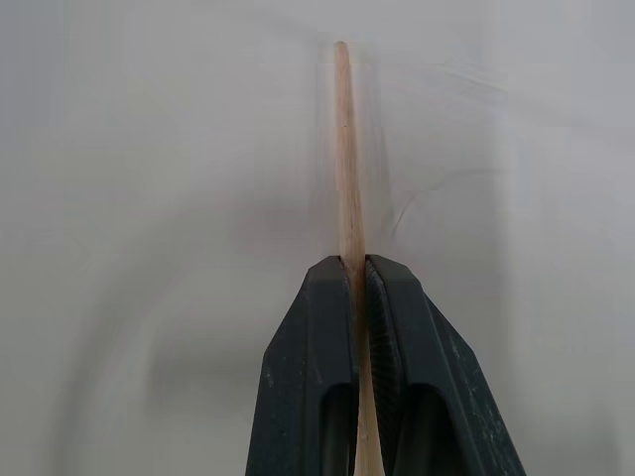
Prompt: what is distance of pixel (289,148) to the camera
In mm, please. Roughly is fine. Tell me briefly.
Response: 114 mm or so.

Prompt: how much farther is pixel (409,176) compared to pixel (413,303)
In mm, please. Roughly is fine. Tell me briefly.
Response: 45 mm, approximately.

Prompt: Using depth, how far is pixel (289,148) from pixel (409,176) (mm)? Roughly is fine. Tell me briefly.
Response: roughly 37 mm

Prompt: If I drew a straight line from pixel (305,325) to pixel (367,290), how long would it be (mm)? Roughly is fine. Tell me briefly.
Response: 22 mm

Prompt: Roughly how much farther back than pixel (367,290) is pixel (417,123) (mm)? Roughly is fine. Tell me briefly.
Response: by 35 mm

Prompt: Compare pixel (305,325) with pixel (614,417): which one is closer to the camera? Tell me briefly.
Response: Pixel (305,325), by the look of it.

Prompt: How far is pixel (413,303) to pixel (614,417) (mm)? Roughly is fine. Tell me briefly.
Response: About 91 mm.

